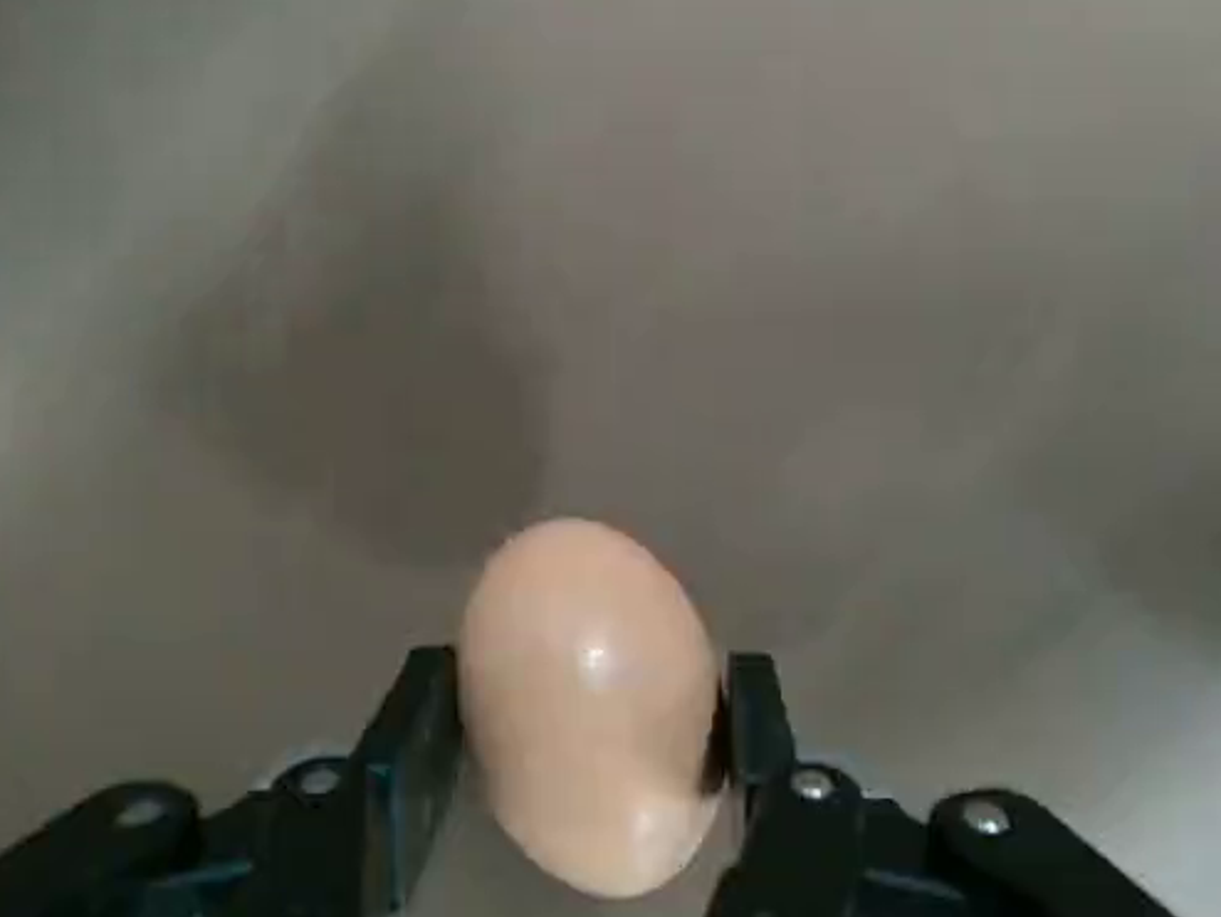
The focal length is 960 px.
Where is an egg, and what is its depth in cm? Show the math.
Pixel: (589, 668)
Edge pixels: (588, 522), (588, 893)
Span in pixels = 893 - 522 = 371 px
True span ≈ 5.3 cm
Distance = focal length * true span / span in pixels = 960 * 5.3 / 371 = 13.7 cm
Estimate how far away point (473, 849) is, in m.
0.20
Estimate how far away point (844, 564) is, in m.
0.20
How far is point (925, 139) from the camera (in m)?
0.19
